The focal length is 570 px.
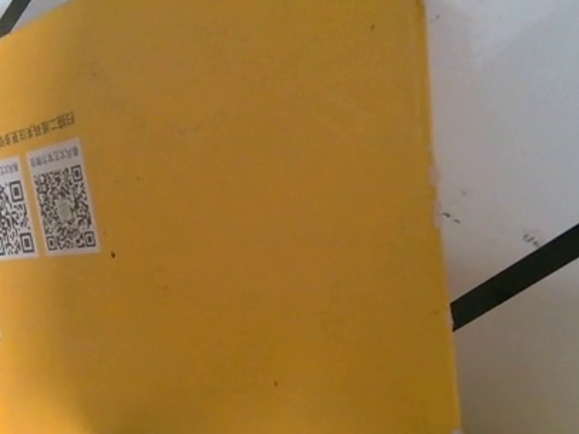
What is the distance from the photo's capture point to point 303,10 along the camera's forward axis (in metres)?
0.077

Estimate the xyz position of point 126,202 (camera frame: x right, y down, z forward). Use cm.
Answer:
(-2.7, -0.2, 9.1)

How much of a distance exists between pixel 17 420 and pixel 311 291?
70 mm

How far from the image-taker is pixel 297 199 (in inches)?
3.14

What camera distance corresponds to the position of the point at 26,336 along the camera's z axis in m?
0.102

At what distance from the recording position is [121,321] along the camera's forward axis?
93mm

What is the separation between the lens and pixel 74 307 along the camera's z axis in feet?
0.318

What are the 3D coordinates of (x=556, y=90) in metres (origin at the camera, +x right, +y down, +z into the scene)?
(0.036, -0.017, 0.082)

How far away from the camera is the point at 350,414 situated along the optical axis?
7.9 centimetres

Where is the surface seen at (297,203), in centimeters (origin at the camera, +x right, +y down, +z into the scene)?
(0.1, -0.2, 8.0)

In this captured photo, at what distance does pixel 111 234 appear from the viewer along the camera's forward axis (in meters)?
0.092

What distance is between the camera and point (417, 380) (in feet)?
0.248

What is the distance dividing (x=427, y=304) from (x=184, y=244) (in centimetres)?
3.7

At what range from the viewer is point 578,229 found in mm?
83

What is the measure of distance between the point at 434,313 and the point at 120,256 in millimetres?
51
